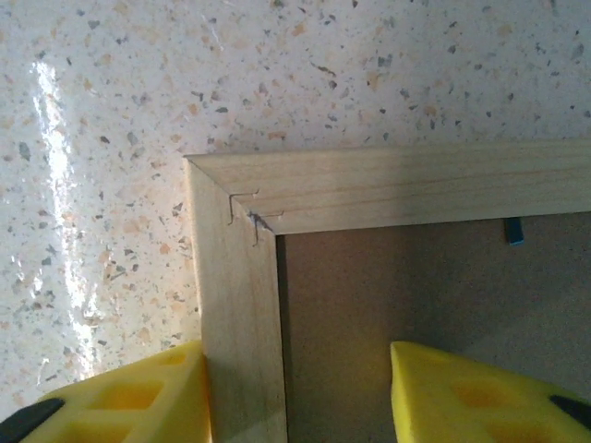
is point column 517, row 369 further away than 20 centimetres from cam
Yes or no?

no

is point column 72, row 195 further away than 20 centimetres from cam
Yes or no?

no

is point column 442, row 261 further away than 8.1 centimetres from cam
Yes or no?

yes

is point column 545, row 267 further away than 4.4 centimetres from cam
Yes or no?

yes

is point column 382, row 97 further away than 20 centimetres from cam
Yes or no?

no

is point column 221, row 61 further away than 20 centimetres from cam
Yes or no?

no

